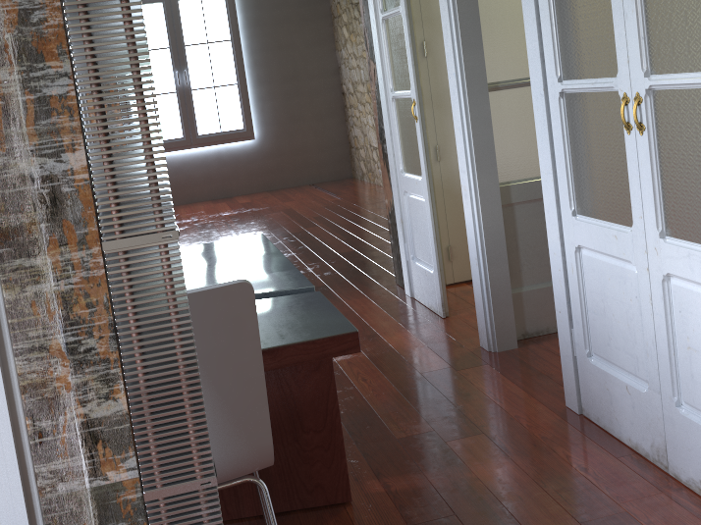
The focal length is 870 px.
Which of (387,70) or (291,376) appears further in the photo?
(387,70)

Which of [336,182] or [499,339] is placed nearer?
[499,339]

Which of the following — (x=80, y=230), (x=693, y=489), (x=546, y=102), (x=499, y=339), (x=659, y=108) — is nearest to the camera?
(x=80, y=230)

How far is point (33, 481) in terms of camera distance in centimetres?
138

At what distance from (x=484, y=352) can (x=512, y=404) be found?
62 cm

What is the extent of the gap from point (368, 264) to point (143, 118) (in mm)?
4799

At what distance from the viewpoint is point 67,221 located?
1.30 metres

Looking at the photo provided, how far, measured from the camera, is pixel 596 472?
275 cm

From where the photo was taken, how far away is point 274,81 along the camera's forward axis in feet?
35.8

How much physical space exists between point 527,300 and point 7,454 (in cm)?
300

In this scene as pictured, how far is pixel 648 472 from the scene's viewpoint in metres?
2.71

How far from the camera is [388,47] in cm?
466

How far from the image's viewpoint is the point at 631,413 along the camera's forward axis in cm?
282

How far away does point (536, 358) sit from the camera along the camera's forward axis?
3793 mm

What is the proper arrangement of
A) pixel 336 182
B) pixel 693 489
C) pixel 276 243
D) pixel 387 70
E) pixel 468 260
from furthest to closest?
pixel 336 182 → pixel 276 243 → pixel 468 260 → pixel 387 70 → pixel 693 489

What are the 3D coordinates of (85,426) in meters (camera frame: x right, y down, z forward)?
(-0.41, 0.25, 1.36)

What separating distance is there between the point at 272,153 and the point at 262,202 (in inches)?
48.5

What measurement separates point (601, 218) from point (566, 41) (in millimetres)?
578

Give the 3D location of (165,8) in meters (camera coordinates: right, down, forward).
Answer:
(-2.26, -3.10, 10.32)

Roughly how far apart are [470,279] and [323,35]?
657 cm

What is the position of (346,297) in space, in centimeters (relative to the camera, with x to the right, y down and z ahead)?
(-3, 21, 523)

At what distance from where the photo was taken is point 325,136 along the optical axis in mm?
11182

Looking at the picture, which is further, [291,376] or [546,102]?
[546,102]
